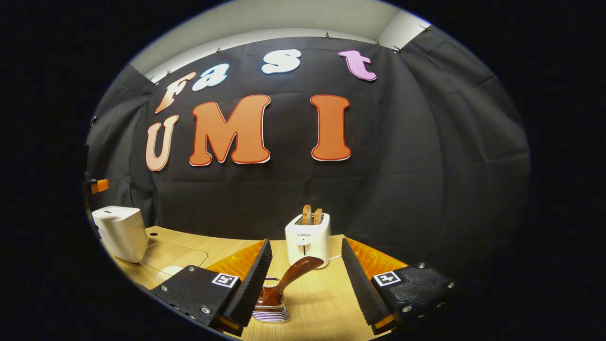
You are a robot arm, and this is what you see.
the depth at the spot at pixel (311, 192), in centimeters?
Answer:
~61.5cm.
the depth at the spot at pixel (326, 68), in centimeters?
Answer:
~57.6cm.
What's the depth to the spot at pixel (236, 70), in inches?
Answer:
~21.6in.
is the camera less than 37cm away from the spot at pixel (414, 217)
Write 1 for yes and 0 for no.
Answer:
0
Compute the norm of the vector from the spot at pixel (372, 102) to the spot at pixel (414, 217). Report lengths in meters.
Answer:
~0.629m.
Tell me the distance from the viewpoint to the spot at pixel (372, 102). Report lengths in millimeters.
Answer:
~602mm.
